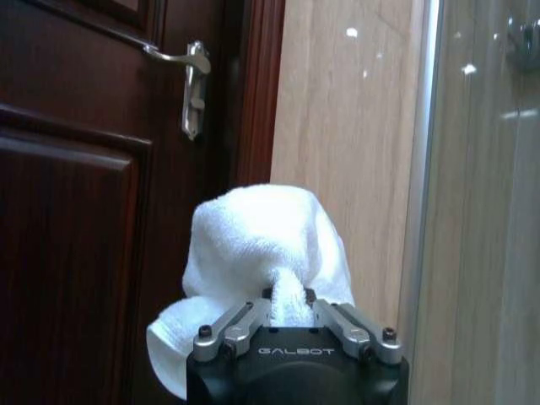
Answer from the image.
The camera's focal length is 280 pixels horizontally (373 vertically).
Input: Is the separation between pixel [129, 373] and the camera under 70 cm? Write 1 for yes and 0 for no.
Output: 1
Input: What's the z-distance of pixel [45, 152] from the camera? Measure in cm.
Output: about 43.7 cm
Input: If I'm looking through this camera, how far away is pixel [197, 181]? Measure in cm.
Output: about 55.8 cm
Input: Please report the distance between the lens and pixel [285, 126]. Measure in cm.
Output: about 55.1 cm
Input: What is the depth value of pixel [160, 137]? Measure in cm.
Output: about 52.0 cm
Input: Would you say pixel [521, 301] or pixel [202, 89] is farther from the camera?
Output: pixel [521, 301]
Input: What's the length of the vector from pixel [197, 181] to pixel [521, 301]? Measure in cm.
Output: about 145.5 cm
